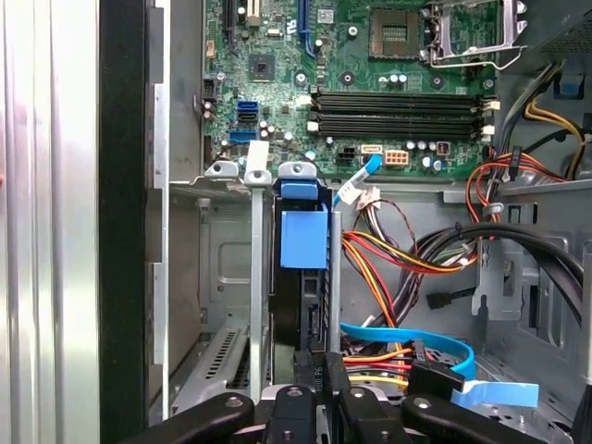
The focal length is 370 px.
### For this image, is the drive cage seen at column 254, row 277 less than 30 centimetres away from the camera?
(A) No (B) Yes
B

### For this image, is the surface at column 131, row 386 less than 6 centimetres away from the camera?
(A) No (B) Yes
A

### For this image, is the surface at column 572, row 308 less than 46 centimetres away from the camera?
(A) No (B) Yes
B

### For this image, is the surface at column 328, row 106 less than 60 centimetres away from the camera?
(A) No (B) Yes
B

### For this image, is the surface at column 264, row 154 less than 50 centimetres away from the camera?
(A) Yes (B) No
A

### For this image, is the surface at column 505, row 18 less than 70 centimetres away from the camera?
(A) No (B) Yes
B

